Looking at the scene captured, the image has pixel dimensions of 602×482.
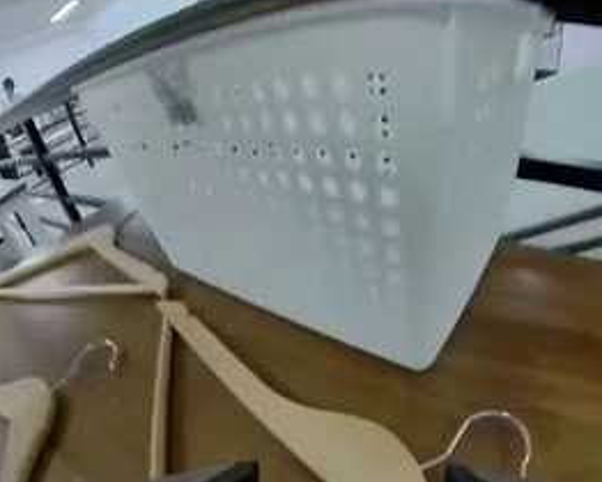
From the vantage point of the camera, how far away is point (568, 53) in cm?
540.4

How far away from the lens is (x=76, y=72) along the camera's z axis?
74.8 centimetres

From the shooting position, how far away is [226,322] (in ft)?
1.037

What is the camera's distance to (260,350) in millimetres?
280

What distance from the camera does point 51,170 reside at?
128.8 centimetres

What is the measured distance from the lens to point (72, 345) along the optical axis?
1.099 ft

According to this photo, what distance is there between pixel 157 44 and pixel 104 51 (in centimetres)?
20.0

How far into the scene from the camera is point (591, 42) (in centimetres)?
503.2

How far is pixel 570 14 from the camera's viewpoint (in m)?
0.249

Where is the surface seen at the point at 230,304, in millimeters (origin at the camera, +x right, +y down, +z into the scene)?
(-69, 60, 333)

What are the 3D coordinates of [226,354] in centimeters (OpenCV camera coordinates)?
(-6.5, 9.4, 28.2)

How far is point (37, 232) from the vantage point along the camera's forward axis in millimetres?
1237

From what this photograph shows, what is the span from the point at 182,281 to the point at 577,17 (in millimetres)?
488

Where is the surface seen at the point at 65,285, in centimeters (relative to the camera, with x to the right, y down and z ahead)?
(-32.9, 5.3, 44.7)
